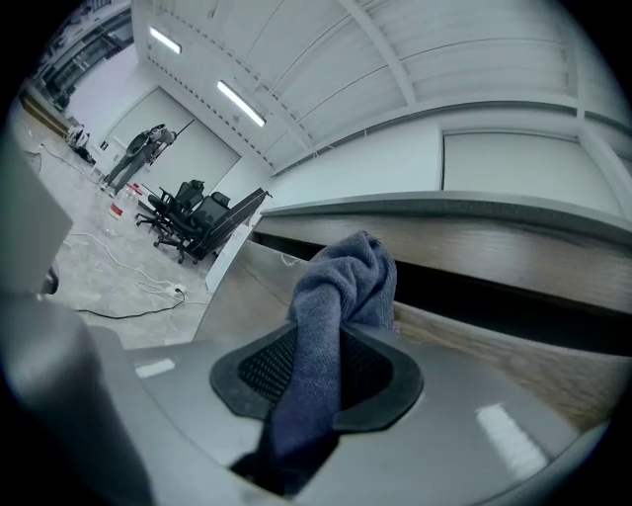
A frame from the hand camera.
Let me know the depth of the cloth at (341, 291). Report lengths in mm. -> 95
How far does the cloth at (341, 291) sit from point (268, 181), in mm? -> 4239
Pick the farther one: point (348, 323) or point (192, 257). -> point (192, 257)
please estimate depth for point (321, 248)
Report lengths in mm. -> 180
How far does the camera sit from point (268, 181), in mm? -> 3623
